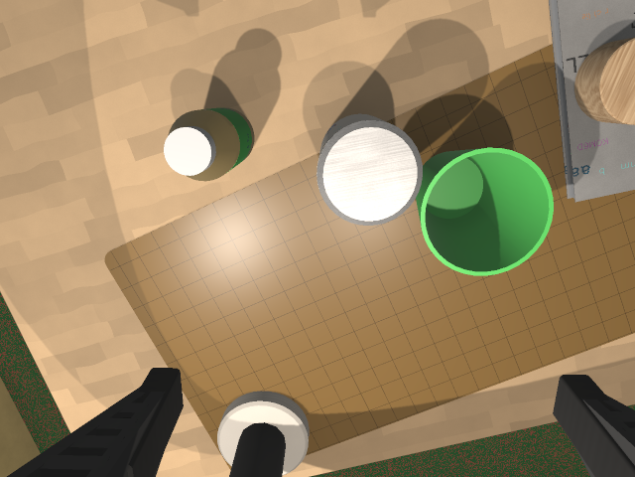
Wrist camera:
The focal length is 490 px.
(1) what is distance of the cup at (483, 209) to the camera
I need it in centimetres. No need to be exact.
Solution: 41 centimetres.
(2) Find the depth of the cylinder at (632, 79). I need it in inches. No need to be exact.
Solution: 14 inches.
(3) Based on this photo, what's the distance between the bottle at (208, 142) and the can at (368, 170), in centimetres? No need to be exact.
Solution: 10 centimetres.
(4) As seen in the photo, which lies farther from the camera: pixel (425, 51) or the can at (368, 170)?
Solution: Pixel (425, 51).
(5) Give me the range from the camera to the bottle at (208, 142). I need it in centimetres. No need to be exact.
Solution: 30 centimetres.
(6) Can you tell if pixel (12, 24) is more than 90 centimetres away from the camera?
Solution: No.
